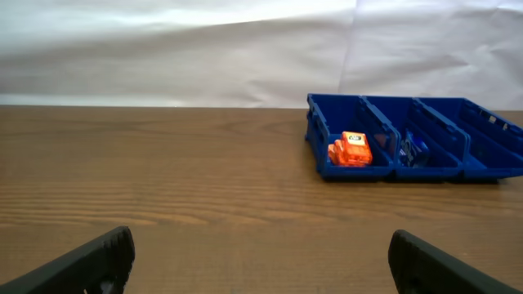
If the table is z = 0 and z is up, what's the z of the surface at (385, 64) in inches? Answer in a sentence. Its height is 4.3 in.
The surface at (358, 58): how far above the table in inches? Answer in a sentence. Its height is 4.8 in.
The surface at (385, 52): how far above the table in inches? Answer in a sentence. Its height is 5.3 in.
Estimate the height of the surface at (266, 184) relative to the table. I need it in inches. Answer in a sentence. Its height is 0.0 in.
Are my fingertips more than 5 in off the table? Yes
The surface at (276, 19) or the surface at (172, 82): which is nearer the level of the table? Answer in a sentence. The surface at (172, 82) is lower.
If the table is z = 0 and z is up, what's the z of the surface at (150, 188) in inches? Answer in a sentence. It's 0.0 in up.
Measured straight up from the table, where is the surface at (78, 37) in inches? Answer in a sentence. It's 5.8 in up.
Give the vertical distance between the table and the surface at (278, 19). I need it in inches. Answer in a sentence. Its height is 7.5 in.
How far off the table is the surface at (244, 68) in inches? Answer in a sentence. It's 3.7 in up.
